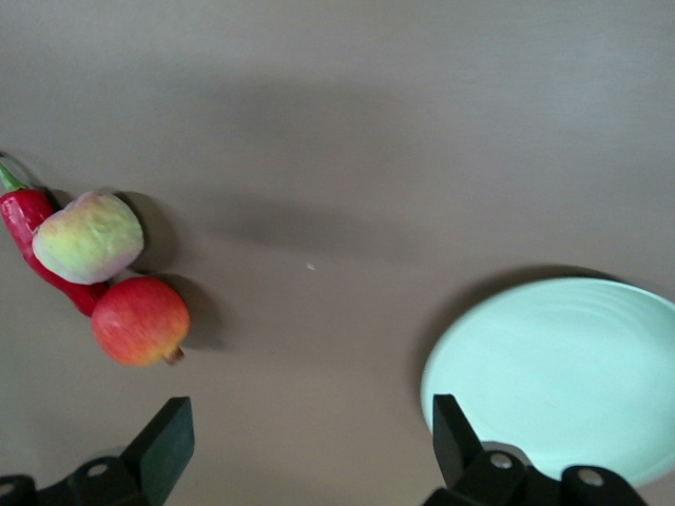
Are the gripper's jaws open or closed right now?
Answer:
Wide open
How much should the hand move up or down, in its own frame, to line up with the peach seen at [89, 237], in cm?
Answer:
5.5 cm up in the wrist view.
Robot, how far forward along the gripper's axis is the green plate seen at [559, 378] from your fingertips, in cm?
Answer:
The green plate seen at [559, 378] is 17.8 cm ahead.
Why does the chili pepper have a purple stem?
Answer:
The chili pepper's stem is actually green, not purple.
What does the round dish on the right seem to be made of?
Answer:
It looks like it is made of smooth plastic or glazed ceramic.
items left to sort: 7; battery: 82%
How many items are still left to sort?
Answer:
7 items
